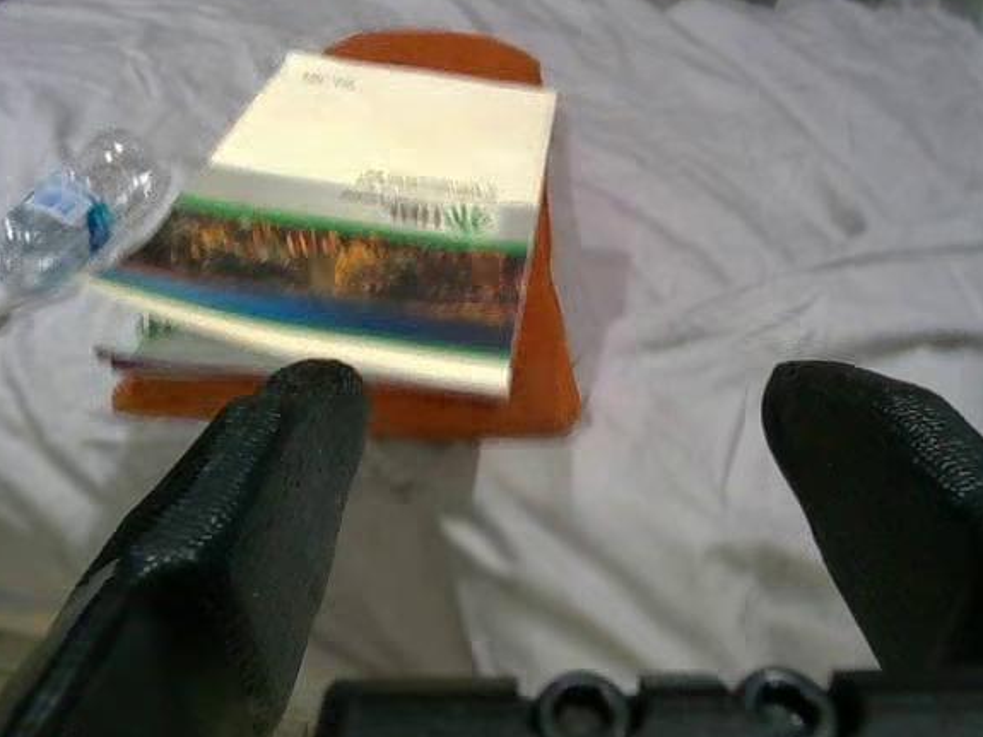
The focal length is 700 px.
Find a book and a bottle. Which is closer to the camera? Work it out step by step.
Book: pixel (358, 224), depth ≈ 38.4 cm
Bottle: pixel (57, 233), depth ≈ 50.3 cm
Depths: 38.4 < 50.3
Answer: book
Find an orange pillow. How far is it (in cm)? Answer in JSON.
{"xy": [544, 404], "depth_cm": 36.4}
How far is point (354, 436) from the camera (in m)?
0.099
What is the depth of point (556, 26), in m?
0.930
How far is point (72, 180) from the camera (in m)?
0.530
